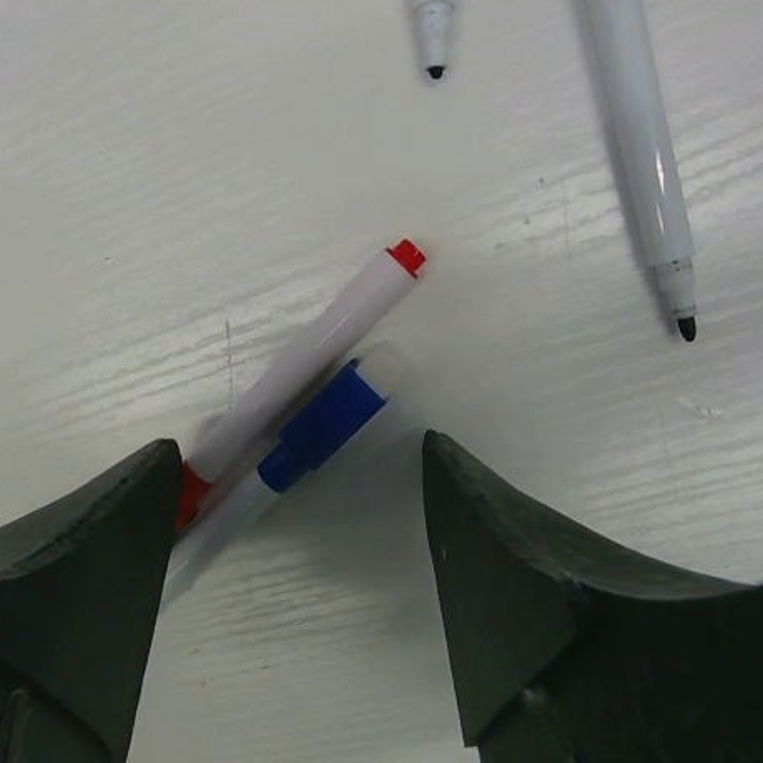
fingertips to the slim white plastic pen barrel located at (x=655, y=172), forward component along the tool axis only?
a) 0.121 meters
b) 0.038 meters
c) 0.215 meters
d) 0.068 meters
b

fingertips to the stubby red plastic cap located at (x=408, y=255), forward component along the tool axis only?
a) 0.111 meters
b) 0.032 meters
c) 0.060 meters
b

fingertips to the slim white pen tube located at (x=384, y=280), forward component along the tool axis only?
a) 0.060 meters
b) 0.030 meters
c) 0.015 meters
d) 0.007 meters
b

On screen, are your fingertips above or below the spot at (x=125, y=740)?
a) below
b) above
b

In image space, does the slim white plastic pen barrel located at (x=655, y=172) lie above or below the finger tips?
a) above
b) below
a

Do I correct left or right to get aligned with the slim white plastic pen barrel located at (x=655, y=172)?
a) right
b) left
a

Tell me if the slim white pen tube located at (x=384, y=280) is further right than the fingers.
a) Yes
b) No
a

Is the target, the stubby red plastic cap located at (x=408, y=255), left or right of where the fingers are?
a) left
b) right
b

